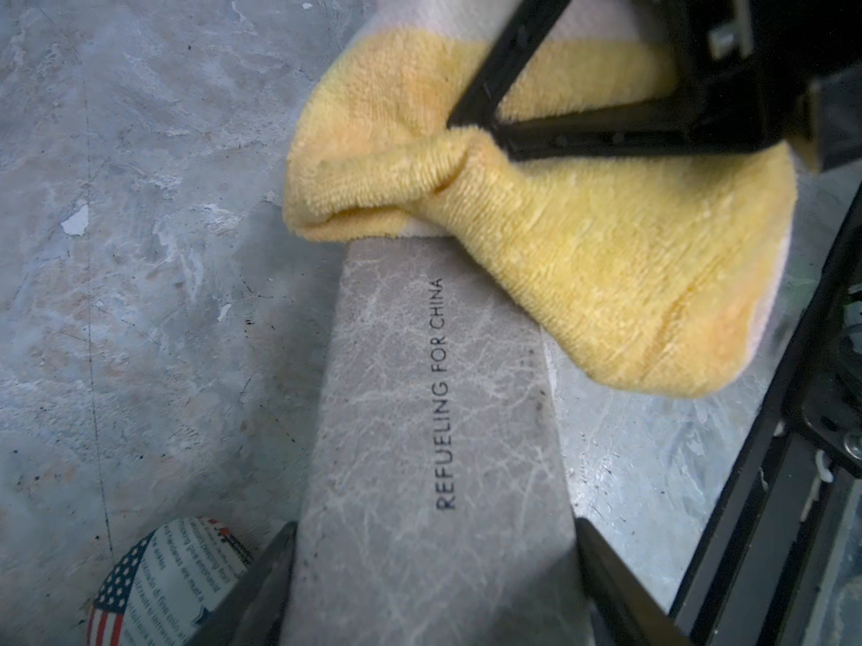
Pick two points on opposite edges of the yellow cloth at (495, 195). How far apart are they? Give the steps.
Actual size ~ 15.9 cm
Endpoints: (297, 127), (774, 292)
Size in the image = sqrt((774 - 297)**2 + (292 - 127)**2) = 505 px
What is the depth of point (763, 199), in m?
0.10
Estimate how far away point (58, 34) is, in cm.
28.1
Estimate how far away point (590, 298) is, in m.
0.11
